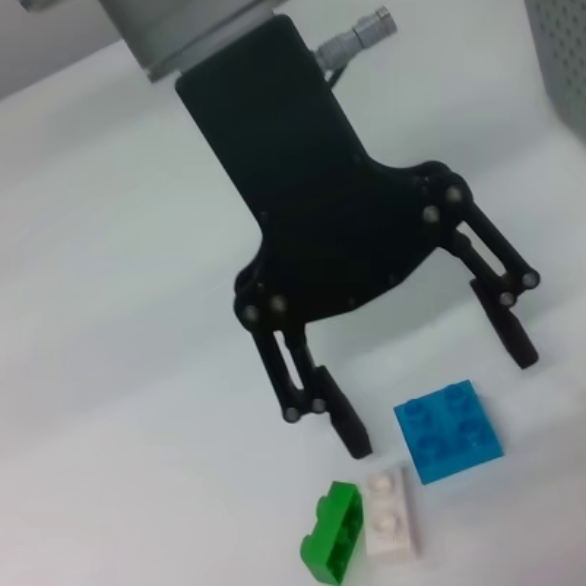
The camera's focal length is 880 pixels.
### If the camera photo were rotated 360 degrees, which side of the green block at column 326, row 550 would the blue block at column 446, row 428 appear on: left or right?
right

### In which direction, rightward or leftward from the camera, would a sideways sweep of the green block at column 326, row 550 bring it into contact with the blue block at column 446, row 428?
rightward

### After flipping this image so left swaps with right, is the white block at column 387, row 520 on the right or left?
left

